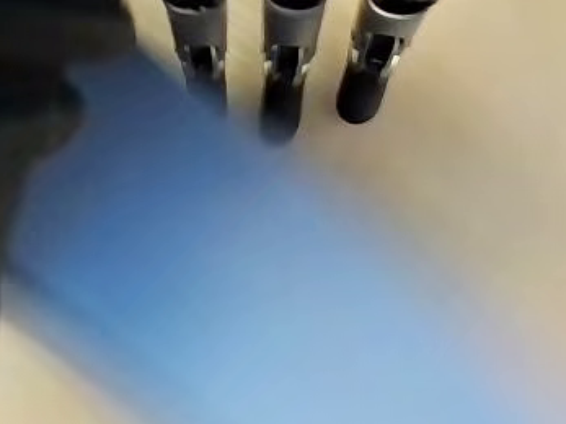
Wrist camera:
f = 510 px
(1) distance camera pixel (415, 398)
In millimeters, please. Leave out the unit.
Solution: 146
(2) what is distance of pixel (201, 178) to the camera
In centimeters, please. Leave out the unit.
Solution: 13.5
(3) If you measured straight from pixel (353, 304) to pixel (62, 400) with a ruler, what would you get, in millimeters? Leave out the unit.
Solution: 121
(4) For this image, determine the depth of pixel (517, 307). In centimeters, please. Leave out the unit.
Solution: 19.6
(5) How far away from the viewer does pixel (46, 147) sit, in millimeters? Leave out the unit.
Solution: 60
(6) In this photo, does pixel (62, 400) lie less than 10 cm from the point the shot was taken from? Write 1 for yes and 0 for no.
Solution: 0
